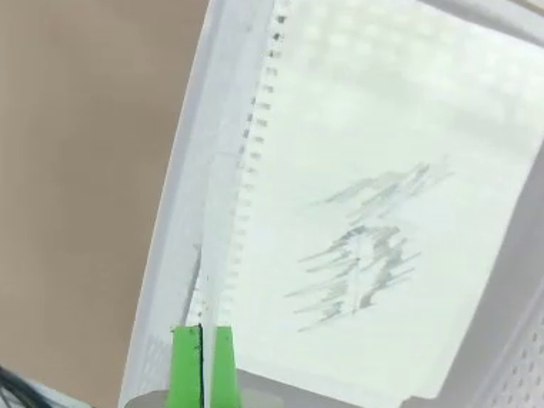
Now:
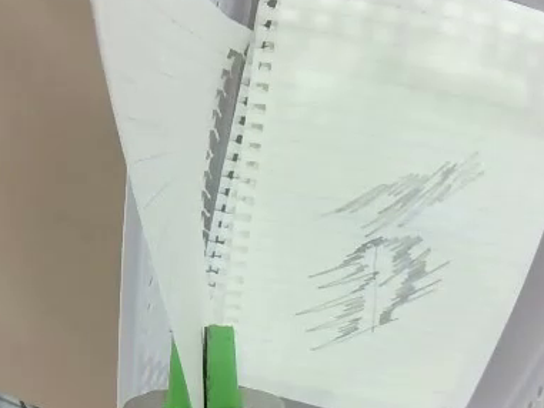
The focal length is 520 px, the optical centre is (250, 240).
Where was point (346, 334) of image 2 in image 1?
[329, 317]
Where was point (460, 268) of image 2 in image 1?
[436, 264]
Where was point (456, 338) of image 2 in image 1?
[428, 329]
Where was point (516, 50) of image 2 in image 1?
[496, 76]
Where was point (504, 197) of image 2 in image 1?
[478, 202]
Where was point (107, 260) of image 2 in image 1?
[118, 234]
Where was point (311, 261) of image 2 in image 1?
[305, 247]
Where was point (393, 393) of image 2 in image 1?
[368, 379]
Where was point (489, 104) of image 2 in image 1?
[469, 120]
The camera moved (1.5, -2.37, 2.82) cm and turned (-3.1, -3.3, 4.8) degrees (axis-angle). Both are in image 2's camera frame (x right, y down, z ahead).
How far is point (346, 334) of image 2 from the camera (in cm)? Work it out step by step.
Match in image 1: (329, 317)
Lens distortion: small
Corrected for the turn = (329, 317) rotated by (3.1, 3.3, -4.8) degrees = (364, 281)
Disparity in y = 281 − 334 = -53 px
Pixels from centre = 281 − 240 = 41 px
Depth = (focal length × move down − pixels from centre × move ahead) ÷ disparity = (520 × (-2.37) − 41 × 2.82) ÷ (-53) = (-1232.4 − 115.62) ÷ (-53) = -1348.02 ÷ (-53) = 25.4 cm
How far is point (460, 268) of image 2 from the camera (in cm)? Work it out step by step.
Match in image 1: (436, 264)
Lens distortion: too large to triangulate
Depth ≈ 22.7 cm
